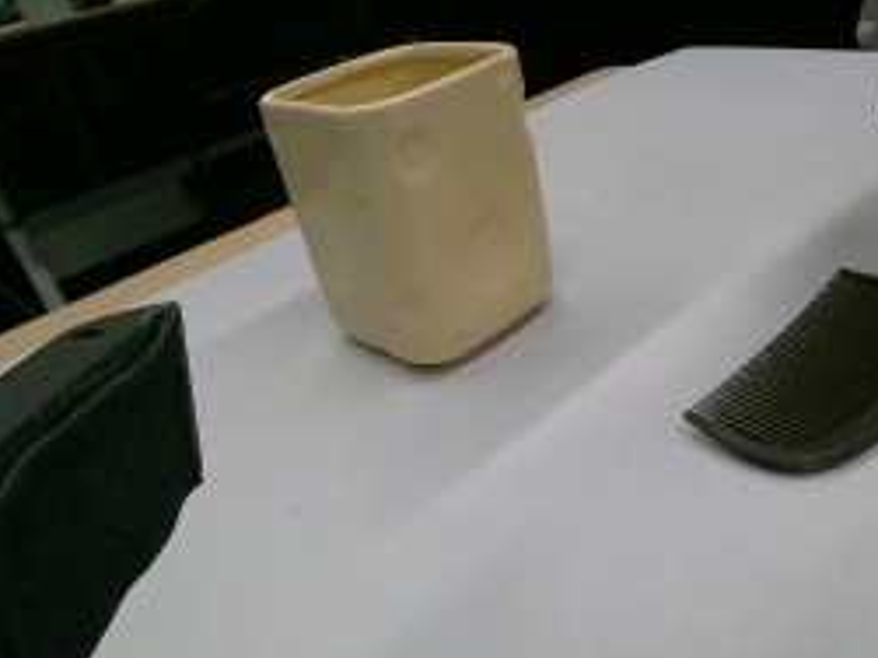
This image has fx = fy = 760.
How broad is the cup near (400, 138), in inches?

3.8 in

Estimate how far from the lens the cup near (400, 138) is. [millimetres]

256 mm

